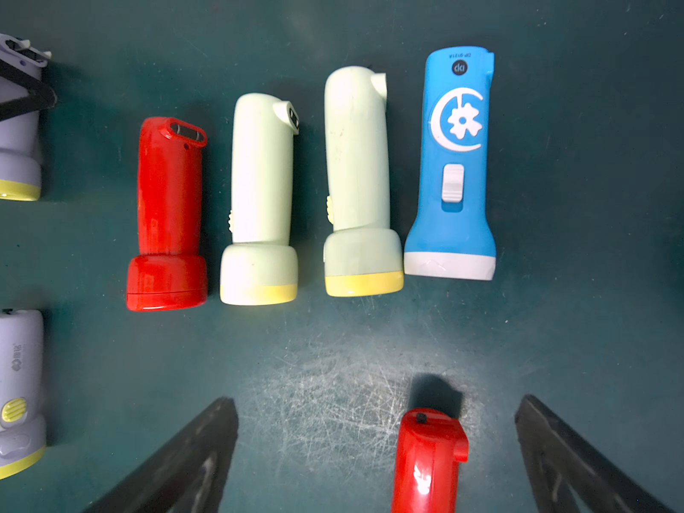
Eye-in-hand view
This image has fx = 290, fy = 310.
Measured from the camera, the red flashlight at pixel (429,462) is 15.0 cm away.
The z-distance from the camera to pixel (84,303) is 28.0 cm.
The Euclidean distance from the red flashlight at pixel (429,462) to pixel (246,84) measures 26.2 cm.
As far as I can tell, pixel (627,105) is 14.5 cm from the camera.
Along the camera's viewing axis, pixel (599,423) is 15.2 cm out.
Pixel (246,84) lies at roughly 22.3 cm from the camera.
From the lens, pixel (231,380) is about 23.2 cm away.
